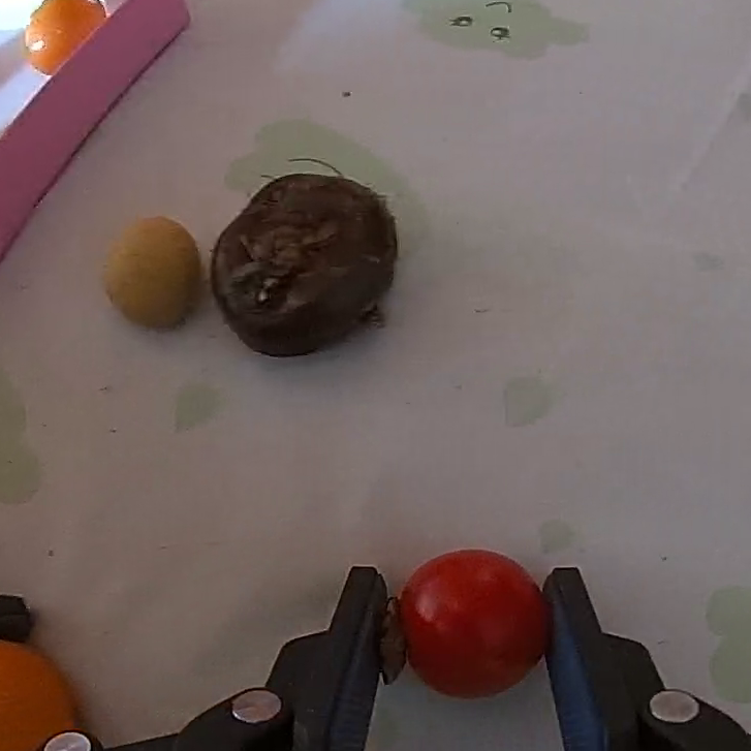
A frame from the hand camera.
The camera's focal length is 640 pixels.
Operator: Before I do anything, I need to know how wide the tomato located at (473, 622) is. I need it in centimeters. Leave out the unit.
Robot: 2.6
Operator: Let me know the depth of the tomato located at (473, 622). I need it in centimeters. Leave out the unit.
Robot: 10.4
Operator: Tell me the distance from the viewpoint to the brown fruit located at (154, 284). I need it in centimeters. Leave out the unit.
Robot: 13.5
